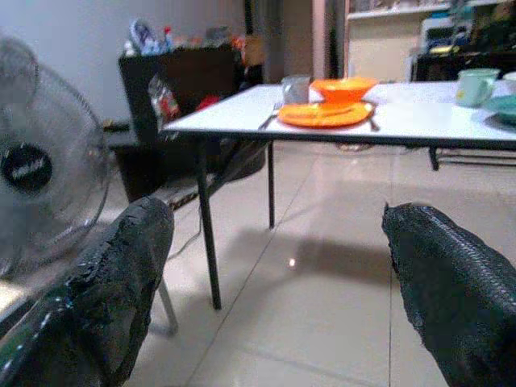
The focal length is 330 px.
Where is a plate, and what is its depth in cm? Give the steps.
Location: (318, 116)
Edges: (278, 116), (368, 115)
Size in pixels = √((368 − 278)² + (116 − 115)²) = 90 px
Actual size ≈ 20.6 cm
Depth = focal length × actual size ÷ size in pixels = 330 × 20.6 ÷ 90 = 75.5 cm
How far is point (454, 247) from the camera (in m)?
0.071
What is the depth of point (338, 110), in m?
0.787
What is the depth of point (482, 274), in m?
0.063
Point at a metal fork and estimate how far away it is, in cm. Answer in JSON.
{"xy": [268, 122], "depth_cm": 79.3}
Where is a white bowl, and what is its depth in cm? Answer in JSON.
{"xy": [509, 78], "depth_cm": 70.1}
